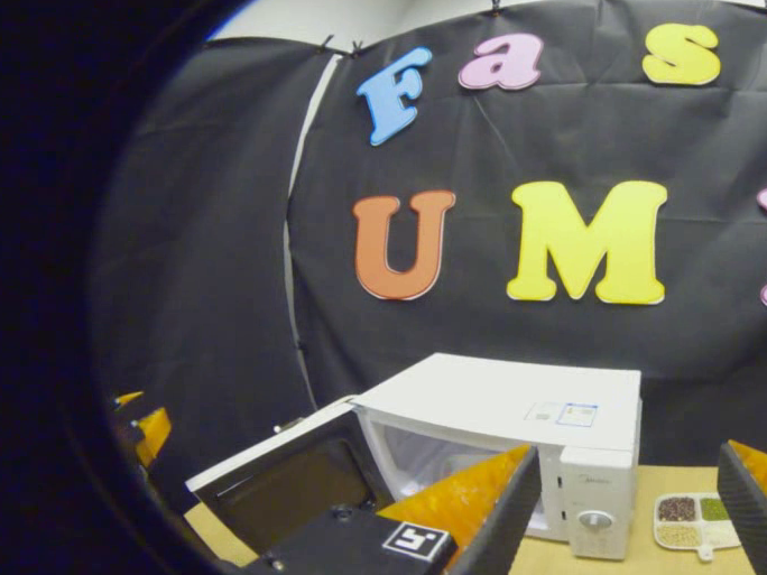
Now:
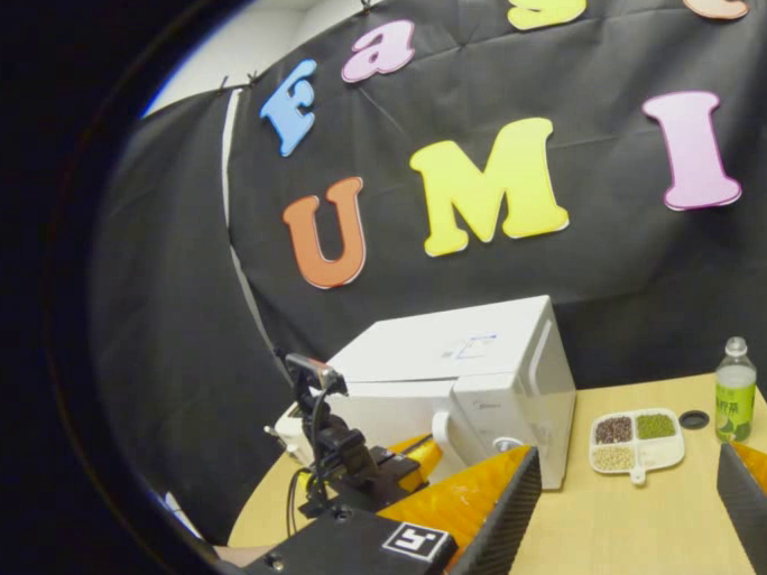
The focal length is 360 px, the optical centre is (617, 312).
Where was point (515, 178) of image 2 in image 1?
[619, 241]
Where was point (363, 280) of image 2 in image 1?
[427, 302]
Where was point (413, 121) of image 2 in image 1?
[524, 150]
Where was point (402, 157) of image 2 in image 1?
[504, 185]
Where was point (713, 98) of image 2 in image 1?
out of view
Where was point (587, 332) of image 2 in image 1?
[654, 408]
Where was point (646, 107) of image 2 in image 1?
[761, 196]
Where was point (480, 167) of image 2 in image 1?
[586, 220]
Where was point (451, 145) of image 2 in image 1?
[560, 187]
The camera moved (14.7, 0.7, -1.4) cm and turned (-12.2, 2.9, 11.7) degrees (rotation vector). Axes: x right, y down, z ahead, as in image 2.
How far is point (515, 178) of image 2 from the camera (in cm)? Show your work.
Same point in image 1: (619, 241)
Lens distortion: too large to triangulate
Depth ≈ 74.1 cm
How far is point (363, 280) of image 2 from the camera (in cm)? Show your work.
Same point in image 1: (427, 302)
Lens distortion: too large to triangulate
Depth ≈ 77.2 cm
